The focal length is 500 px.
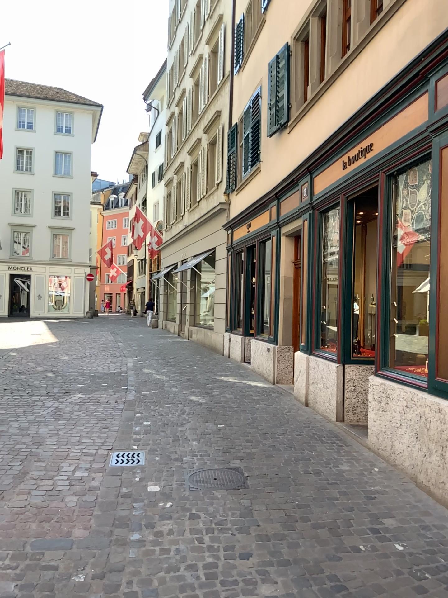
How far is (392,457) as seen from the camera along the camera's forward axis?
456cm

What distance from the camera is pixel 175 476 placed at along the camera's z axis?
4238 mm

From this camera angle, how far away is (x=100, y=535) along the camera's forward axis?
3189 millimetres

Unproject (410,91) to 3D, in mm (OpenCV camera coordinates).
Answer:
(1657, -1838, 4434)

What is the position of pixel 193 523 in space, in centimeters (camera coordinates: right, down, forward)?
(-21, 153, 337)

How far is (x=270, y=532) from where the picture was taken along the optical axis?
10.7 feet

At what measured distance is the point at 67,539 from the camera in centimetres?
311

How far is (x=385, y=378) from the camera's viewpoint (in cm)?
473

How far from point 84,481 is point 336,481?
208 cm

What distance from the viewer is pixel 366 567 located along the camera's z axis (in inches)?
113

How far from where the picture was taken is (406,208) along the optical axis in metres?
4.78

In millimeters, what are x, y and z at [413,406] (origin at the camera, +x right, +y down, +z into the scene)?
(1612, 935, 4258)

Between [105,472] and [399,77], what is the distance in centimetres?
436

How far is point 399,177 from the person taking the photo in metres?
4.82
